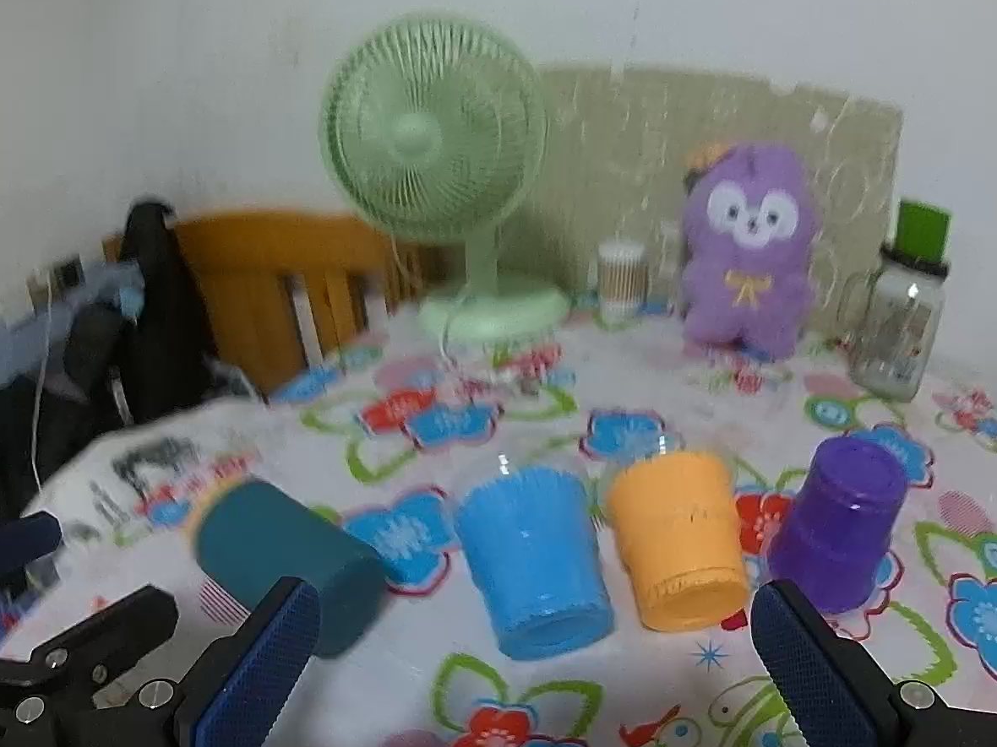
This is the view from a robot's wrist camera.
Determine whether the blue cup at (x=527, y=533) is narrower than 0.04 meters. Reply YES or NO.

NO

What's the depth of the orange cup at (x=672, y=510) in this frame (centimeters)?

23.3 centimeters.

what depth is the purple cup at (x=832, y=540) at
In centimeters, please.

That's 21.8 centimeters.

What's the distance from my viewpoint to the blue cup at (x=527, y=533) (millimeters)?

224 millimeters or so.

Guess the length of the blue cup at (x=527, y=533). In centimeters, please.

8.7 centimeters.

